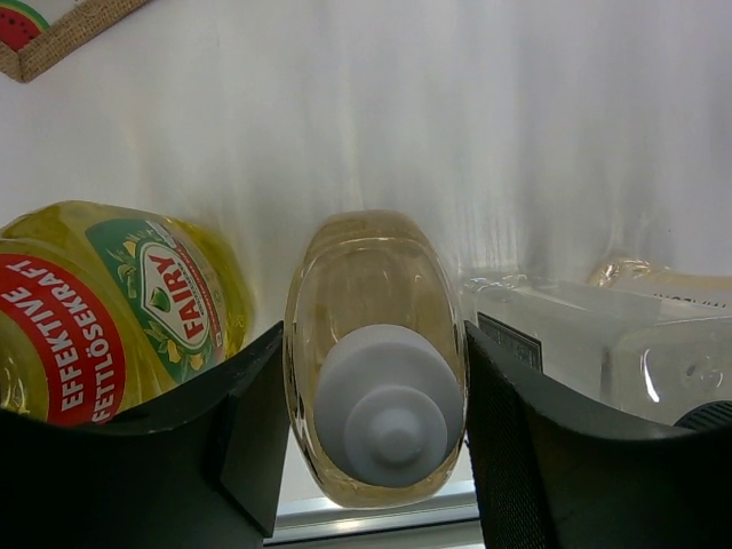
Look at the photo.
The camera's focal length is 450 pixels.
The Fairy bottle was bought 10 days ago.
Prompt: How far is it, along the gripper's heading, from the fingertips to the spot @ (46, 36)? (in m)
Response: 0.16 m

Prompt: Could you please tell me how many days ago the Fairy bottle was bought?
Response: The Fairy bottle was bought 10 days ago.

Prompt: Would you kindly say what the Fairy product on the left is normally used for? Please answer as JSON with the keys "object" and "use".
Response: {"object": "Fairy dish soap", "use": "washing dishes"}

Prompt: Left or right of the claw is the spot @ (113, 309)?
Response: left

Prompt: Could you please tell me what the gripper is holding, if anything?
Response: A clear bottle with a pale grey cap

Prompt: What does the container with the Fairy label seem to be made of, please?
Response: It seems to be made of clear plastic.

